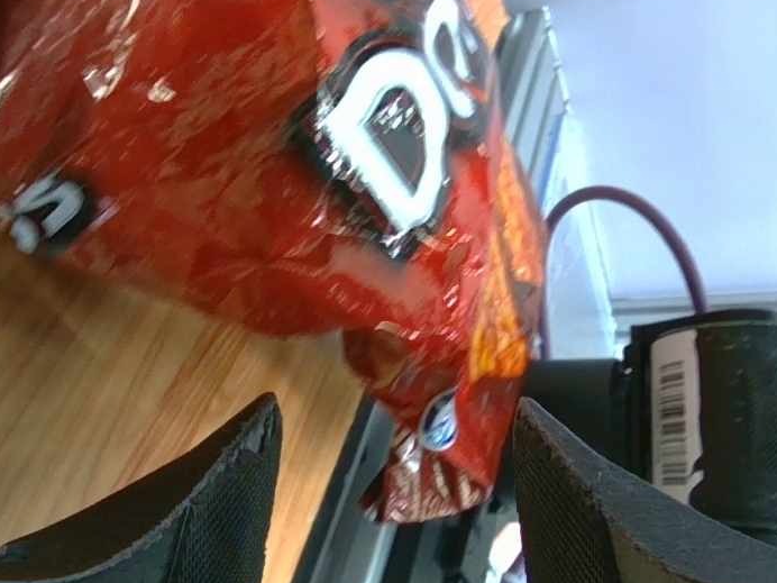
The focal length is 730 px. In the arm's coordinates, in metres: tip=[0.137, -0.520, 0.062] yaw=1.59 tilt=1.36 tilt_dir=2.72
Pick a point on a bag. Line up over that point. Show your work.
Bag: pixel (206, 85)
Spot straight below the gripper: (201, 420)
Gap right in the picture ~ -0.062 m
Gap up in the picture ~ 0.041 m
Picture right, in the arm's axes = (cos(yaw), sin(yaw)) = (cos(1.59), sin(1.59)) = (-0.019, 1.000)
Picture up, in the arm's axes = (-sin(yaw), cos(yaw)) = (-1.000, -0.019)
Move = gap right * picture right + gap up * picture up = -0.062 * (-0.019, 1.000) + 0.041 * (-1.000, -0.019) = (-0.040, -0.063) m
Target = tip + move = (0.137, -0.520) + (-0.040, -0.063) = (0.097, -0.583) m
Length of the move = sqrt((-0.040)**2 + (-0.063)**2) = 0.075 m
Lined up already (within 0.02 m)? 0.075 >= 0.02, so no
